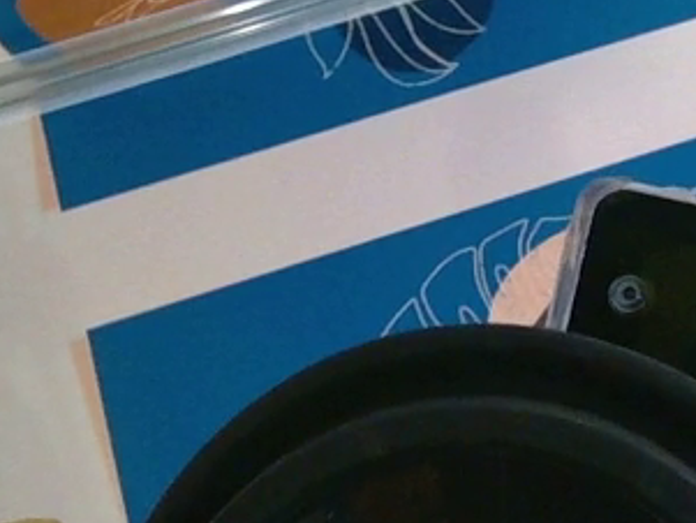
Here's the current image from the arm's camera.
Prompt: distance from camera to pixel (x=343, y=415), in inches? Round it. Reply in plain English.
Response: In this image, the depth of pixel (x=343, y=415) is roughly 4in.

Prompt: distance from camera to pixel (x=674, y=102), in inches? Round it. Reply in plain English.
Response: In this image, the depth of pixel (x=674, y=102) is roughly 31in.

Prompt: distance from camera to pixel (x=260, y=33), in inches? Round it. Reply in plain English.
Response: In this image, the depth of pixel (x=260, y=33) is roughly 34in.

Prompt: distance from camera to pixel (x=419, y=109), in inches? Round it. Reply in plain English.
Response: In this image, the depth of pixel (x=419, y=109) is roughly 32in.

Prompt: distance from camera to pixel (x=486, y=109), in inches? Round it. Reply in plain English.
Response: In this image, the depth of pixel (x=486, y=109) is roughly 32in.

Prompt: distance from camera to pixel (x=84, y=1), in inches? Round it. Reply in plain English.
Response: In this image, the depth of pixel (x=84, y=1) is roughly 31in.

